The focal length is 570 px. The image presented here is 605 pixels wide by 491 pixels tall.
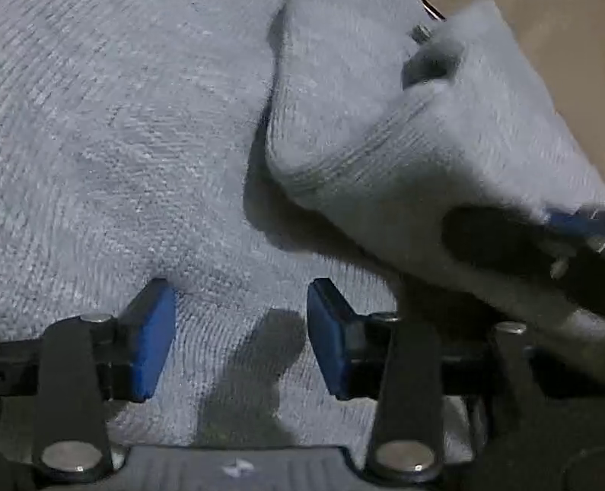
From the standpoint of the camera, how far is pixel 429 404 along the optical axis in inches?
3.12

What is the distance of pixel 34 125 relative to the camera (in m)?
0.138

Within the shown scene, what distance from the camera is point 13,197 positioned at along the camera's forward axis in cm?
12.7

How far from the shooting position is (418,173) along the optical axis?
179 mm

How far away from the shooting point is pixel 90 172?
148mm

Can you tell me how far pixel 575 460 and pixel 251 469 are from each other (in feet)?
0.132

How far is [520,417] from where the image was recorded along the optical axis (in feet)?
0.241

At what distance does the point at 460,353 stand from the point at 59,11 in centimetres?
15.2

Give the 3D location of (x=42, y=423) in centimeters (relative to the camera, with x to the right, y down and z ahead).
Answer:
(-3.4, 2.5, 6.9)

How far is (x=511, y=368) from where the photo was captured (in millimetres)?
88

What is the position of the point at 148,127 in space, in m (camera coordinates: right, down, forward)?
(-0.047, -0.036, 0.166)

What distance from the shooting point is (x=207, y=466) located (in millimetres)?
64

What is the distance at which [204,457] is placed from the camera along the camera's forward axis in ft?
0.214

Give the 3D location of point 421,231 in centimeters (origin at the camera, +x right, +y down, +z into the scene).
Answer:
(4.0, -0.4, 18.8)
